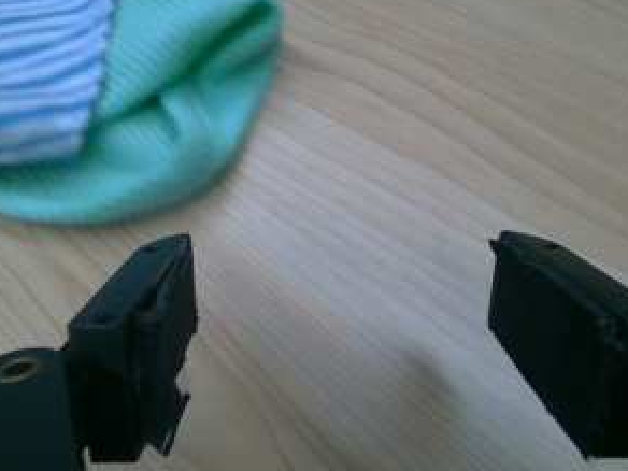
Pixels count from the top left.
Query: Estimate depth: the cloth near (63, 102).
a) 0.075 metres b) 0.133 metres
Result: b)
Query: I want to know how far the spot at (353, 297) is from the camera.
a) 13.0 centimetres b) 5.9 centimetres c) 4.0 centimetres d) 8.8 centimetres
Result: a)
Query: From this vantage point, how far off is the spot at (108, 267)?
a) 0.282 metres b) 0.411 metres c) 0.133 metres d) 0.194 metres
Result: c)
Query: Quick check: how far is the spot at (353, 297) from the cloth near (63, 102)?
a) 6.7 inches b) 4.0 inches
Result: b)
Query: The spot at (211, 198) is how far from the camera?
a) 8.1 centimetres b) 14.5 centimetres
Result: b)
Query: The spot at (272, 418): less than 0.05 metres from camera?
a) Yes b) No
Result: b)
